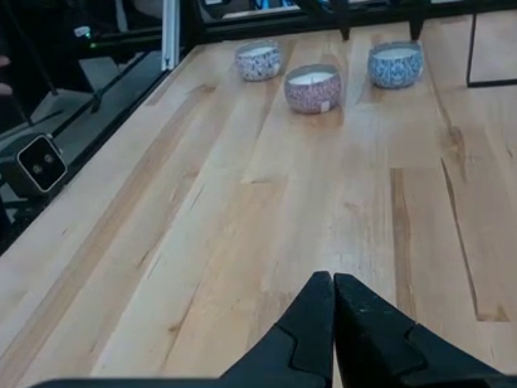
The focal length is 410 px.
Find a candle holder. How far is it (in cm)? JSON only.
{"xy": [257, 54], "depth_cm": 52.7}
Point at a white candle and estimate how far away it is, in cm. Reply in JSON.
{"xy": [318, 76], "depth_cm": 44.7}
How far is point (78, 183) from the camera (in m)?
0.41
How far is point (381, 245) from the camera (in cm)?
28.6
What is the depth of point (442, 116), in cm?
40.6
